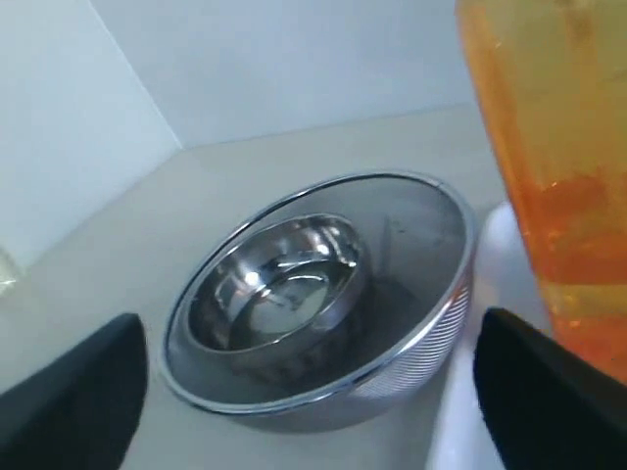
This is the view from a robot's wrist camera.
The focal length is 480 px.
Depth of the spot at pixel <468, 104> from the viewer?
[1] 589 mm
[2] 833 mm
[1]
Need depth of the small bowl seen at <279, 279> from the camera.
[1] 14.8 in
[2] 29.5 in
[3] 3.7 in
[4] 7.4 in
[1]
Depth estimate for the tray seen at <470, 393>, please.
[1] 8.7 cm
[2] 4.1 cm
[1]
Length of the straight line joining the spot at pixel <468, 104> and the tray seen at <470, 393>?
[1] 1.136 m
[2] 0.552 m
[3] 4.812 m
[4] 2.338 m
[2]
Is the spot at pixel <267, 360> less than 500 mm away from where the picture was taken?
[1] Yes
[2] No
[1]
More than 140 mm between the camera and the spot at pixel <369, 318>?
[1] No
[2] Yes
[2]
